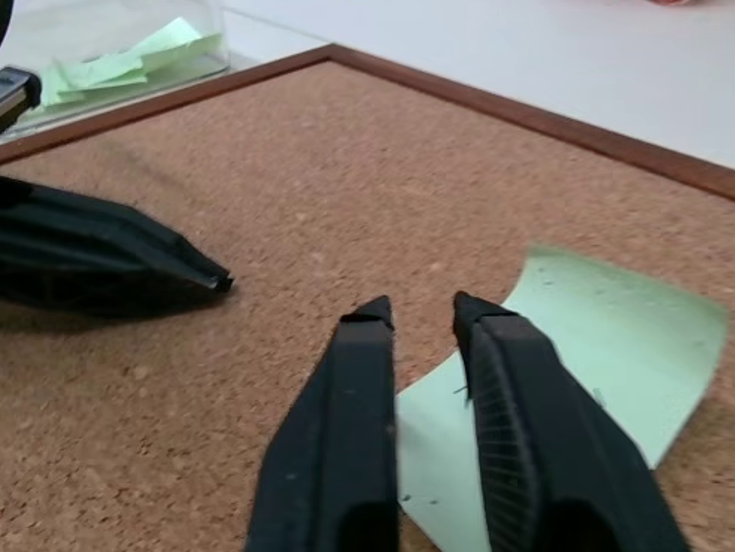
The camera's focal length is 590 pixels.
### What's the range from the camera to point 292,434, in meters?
0.067 m

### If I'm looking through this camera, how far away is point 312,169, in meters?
0.225 m

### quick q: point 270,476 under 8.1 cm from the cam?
Yes

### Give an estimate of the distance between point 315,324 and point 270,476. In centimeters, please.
9.3 cm

